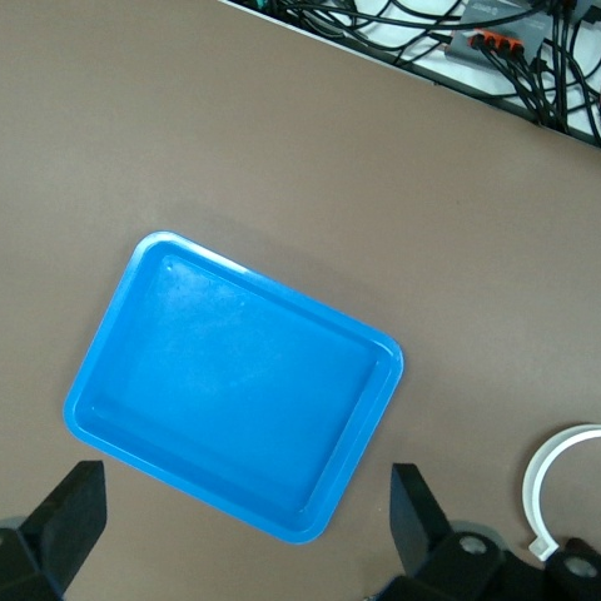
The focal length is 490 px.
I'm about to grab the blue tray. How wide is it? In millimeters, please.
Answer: 332 mm
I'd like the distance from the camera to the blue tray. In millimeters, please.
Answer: 581 mm
